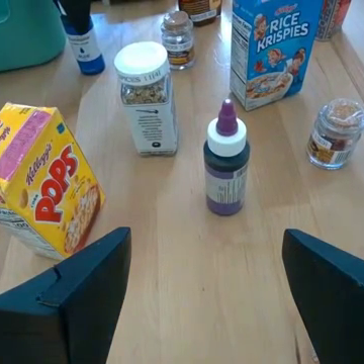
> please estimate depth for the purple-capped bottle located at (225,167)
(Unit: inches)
9.6 inches
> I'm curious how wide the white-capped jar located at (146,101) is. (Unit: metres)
0.045 metres
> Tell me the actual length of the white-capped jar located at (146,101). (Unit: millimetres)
109 millimetres
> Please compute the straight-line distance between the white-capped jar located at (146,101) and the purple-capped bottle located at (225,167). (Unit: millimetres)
98 millimetres
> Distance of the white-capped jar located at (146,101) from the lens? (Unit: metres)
0.287 metres
